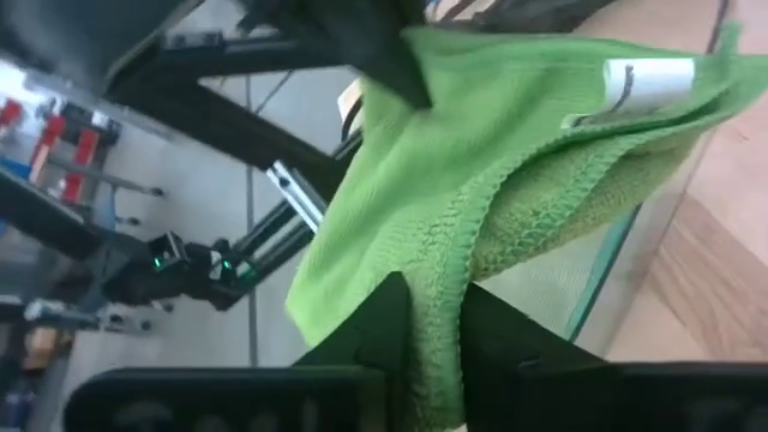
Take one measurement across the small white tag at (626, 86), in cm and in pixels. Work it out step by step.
True size ≈ 1.6 cm
Edge pixels: (622, 58), (632, 116)
Size in pixels = sqrt((632 - 622)^2 + (116 - 58)^2) = 59 px
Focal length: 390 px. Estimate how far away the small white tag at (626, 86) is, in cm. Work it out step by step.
Depth = focal length * true size / size in pixels = 390 * 1.6 / 59 = 10.6 cm
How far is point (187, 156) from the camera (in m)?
3.432
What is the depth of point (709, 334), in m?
0.197
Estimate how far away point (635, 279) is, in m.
0.227
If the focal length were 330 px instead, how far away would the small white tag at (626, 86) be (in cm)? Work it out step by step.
Depth = focal length * true size / size in pixels = 330 * 1.6 / 59 = 8.9 cm
